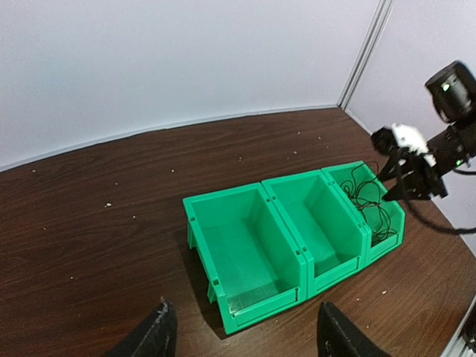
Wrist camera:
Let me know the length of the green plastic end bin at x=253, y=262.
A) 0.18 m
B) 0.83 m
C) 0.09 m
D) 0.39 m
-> A)
